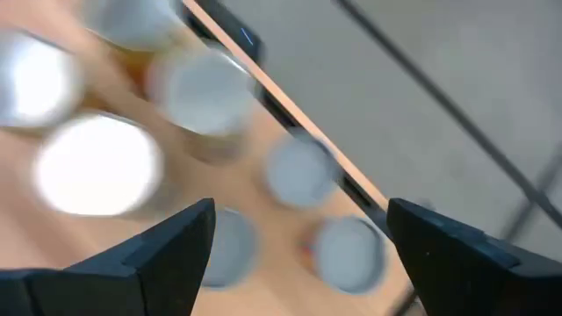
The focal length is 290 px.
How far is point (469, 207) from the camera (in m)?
1.35
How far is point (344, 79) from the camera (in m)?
1.37
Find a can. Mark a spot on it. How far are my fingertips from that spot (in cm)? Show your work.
Where the fingertips would meet: at (307, 208), depth: about 10.9 cm
Can: at (342, 244), depth: about 23.4 cm
Forward = object depth - fingertip depth = 23.4 - 10.9 = 12.5 cm
Right of the fingertips: about 4.1 cm
Down from the fingertips: about 5.1 cm
Total distance = sqrt(forward^2 + right^2 + down^2) = sqrt(12.5^2 + 4.1^2 + 5.1^2) = 14.1 cm
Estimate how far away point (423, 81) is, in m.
1.46
